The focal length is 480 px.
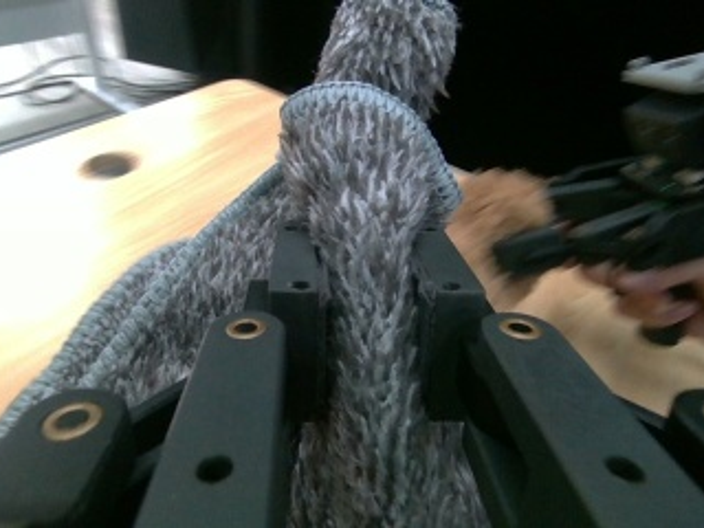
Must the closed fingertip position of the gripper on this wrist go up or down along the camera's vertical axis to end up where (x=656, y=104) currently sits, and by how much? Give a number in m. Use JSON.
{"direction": "up", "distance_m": 0.085}

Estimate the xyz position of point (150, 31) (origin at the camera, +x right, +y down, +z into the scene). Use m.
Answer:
(-0.724, -0.834, 1.668)

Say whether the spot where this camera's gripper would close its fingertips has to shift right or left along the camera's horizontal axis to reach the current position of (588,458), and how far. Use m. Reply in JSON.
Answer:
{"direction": "right", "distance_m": 0.022}

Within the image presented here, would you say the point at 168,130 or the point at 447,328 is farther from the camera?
the point at 168,130

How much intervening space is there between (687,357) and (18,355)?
455 mm

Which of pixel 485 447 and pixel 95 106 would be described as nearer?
pixel 485 447

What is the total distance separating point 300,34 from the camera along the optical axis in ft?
4.566

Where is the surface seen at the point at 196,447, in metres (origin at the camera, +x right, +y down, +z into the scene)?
(-0.017, 0.021, 0.052)

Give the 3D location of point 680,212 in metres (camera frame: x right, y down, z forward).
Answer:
(0.153, -0.024, 0.230)

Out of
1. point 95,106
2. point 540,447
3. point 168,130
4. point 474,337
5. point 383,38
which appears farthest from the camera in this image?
point 95,106

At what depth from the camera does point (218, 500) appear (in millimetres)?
46

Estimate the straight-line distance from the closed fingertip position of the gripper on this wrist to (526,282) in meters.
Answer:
0.172

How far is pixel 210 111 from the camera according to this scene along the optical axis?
557mm

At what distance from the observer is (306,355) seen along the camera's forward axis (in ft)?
0.276

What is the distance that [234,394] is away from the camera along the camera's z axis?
6.1 cm

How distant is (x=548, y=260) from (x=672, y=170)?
0.075m

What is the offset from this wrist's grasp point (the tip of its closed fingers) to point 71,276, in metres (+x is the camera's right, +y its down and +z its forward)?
(-0.210, 0.001, 0.225)

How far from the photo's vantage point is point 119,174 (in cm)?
44.0

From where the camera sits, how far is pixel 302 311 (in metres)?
0.082

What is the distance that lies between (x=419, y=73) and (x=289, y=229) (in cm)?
4.9

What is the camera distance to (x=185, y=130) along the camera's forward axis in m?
0.516

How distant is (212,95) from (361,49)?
21.13 inches

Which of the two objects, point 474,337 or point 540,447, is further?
point 474,337

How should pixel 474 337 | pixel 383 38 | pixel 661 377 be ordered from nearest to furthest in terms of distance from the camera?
pixel 474 337
pixel 383 38
pixel 661 377

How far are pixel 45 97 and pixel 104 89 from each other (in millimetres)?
220

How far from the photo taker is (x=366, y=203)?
0.097 metres

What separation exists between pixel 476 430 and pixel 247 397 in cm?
3.8
